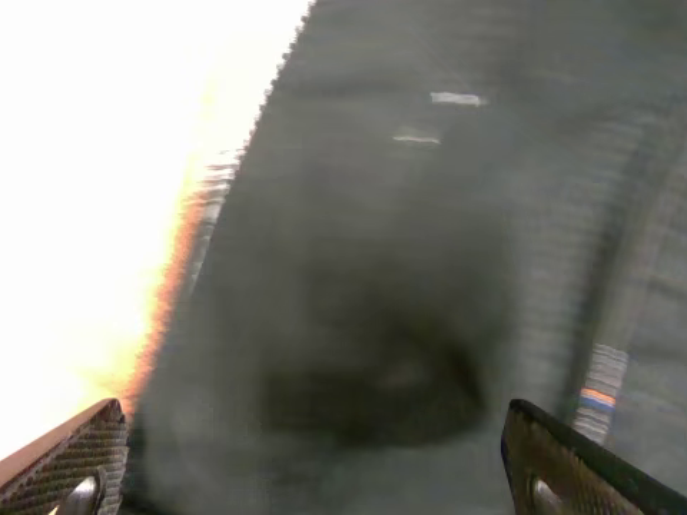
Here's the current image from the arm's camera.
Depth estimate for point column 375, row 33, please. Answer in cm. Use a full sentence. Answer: The depth of point column 375, row 33 is 10.5cm.
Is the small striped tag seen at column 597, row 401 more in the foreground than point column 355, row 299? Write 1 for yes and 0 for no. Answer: 0
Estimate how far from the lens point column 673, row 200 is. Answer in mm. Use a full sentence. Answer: From where the picture was taken, point column 673, row 200 is about 139mm away.
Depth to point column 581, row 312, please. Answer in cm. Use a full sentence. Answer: The estimated depth of point column 581, row 312 from the camera is 14.0cm.
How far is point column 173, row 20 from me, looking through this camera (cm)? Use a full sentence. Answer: The range from the camera to point column 173, row 20 is 9.3cm.
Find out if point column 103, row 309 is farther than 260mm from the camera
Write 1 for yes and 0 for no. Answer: 0
